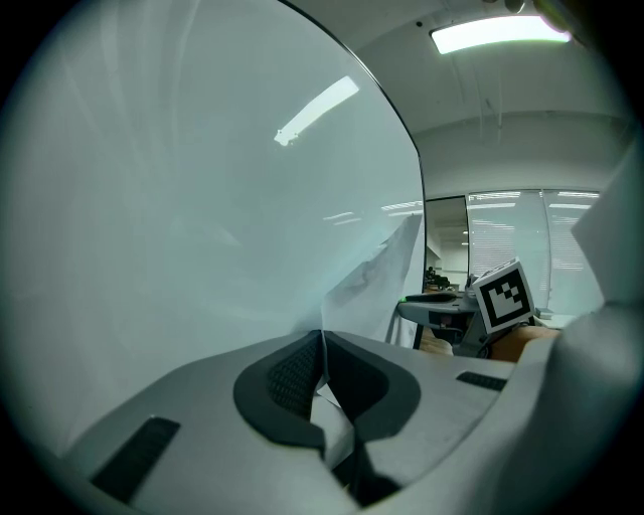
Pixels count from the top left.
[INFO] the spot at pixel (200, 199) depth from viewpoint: 0.061 m.
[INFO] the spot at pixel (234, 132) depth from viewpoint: 0.067 m.
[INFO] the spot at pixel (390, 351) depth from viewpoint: 0.071 m.
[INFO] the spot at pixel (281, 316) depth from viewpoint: 0.095 m.
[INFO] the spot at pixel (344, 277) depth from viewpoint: 0.144 m.
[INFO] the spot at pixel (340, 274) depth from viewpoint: 0.142 m.
